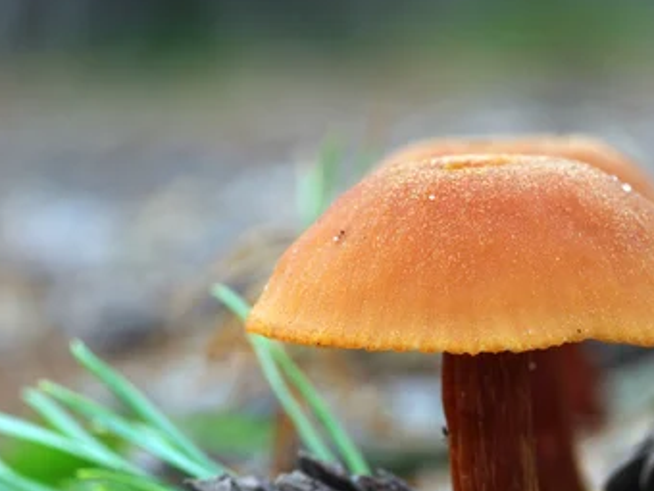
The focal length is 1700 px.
In this picture, how far from the camera is the green pine needle at (x=302, y=386) (centimeters)? Just the number. Answer: 21.3
In this picture, how far from the camera is the spot at pixel (x=351, y=220) (centimeters)? Just the number. Answer: 17.8
In this picture, how far from the camera is the spot at pixel (x=474, y=282) (centimeters)? Just the number. Answer: 16.8
In this picture, how far from the camera is the spot at pixel (x=456, y=245) (centimeters)? Just the number. Answer: 17.1
In this picture, how far from the camera is the spot at pixel (x=520, y=266) (centimeters)? Just the number. Answer: 17.0
